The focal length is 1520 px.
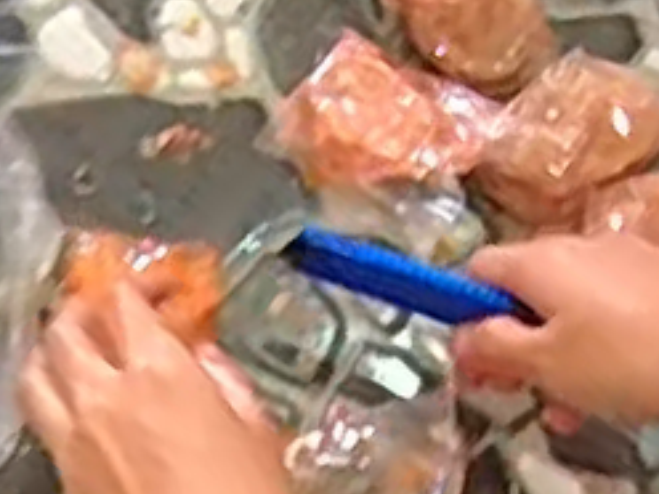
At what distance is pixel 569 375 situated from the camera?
434 millimetres

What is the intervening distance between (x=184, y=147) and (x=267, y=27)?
62 millimetres

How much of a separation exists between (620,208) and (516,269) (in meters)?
0.12

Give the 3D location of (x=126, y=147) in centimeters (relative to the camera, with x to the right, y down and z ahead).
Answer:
(-8.0, -3.9, 59.3)

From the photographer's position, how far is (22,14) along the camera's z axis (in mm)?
611

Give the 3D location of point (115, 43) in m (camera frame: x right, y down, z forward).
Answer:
(-0.086, -0.082, 0.605)

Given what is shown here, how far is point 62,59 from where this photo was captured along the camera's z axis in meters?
0.60

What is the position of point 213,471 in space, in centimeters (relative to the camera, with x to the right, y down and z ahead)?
(-3.2, 6.2, 42.4)

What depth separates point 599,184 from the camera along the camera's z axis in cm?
57.4

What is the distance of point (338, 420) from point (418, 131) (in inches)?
4.40

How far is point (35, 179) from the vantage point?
568 mm

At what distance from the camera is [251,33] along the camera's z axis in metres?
0.61

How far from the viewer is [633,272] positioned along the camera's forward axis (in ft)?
1.45

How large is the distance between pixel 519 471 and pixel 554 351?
137mm

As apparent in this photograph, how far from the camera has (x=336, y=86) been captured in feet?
1.91

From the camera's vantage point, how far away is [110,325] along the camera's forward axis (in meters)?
0.47
